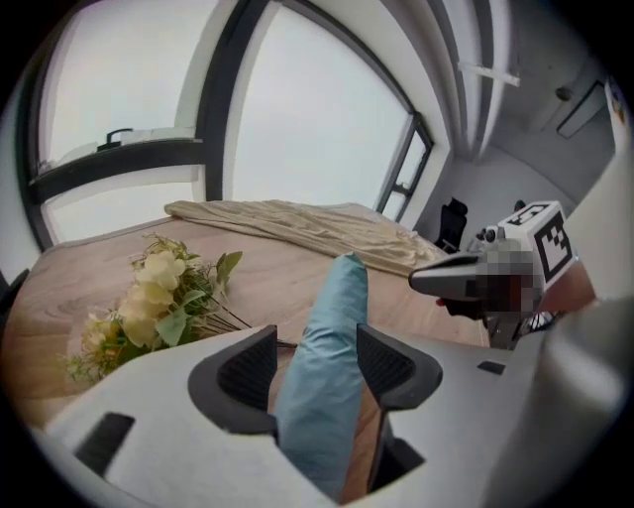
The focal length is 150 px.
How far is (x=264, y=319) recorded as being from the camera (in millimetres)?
170

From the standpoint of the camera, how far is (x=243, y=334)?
72 millimetres

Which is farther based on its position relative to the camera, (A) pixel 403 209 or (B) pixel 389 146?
(A) pixel 403 209

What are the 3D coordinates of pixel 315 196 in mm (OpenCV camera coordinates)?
(-10, -408, 1060)

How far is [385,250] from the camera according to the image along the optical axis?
1.285 ft

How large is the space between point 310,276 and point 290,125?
2.688 feet

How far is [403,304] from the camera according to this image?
254 millimetres

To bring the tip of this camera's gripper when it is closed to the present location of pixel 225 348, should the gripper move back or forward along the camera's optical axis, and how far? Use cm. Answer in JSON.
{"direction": "back", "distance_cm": 5.4}

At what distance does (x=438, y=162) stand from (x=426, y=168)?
0.21 metres

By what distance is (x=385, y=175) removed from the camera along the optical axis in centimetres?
149.0

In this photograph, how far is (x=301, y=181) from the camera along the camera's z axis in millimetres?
906

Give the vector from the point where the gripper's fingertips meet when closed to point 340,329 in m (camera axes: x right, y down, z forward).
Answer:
(0.014, 0.020, 0.021)

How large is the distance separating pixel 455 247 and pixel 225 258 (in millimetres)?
2021

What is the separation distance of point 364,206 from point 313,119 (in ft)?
1.93

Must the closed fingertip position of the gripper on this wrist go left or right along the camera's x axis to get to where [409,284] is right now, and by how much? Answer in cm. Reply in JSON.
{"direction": "right", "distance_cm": 10.1}

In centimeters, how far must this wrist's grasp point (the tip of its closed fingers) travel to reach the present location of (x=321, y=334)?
3.0

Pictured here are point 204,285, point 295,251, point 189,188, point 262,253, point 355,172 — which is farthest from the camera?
point 355,172

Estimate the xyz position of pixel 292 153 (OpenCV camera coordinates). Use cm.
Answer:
(-13.7, -56.3, 75.5)

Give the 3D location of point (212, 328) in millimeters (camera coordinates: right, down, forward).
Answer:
(-116, 86, 137)

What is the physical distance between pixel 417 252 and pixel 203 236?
596 millimetres

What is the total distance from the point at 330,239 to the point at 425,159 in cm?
261.0

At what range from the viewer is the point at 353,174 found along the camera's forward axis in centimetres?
116.2

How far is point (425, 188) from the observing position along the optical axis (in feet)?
6.40

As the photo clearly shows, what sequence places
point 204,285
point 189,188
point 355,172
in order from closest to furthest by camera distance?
point 204,285, point 189,188, point 355,172

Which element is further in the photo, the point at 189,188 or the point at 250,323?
the point at 189,188

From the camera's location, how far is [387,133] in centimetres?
111.0

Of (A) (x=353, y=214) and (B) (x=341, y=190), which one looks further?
(B) (x=341, y=190)
